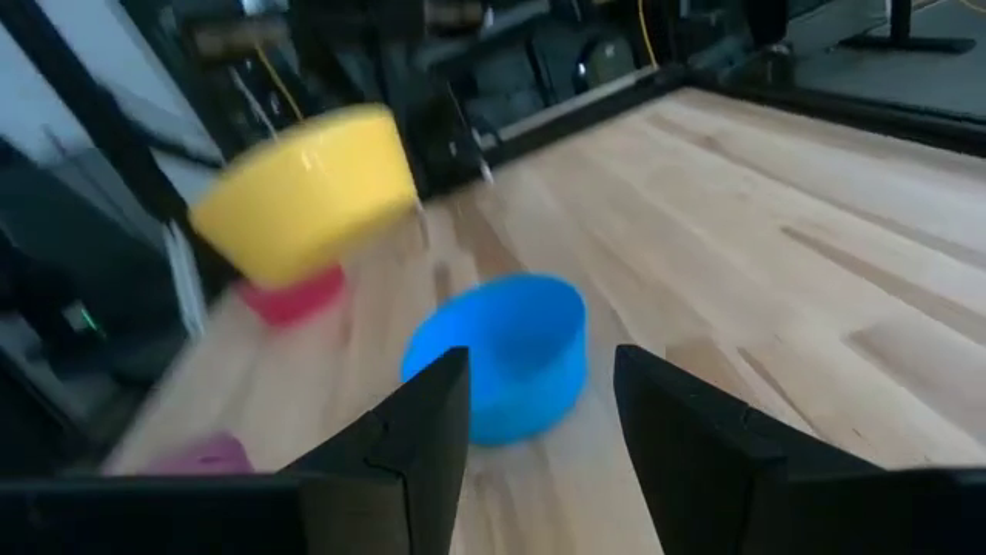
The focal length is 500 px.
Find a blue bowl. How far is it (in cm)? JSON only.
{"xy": [515, 318], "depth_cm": 36.2}
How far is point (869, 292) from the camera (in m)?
0.286
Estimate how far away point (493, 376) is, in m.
0.343
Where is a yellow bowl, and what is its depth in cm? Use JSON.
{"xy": [316, 187], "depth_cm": 22.4}
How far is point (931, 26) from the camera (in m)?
2.553
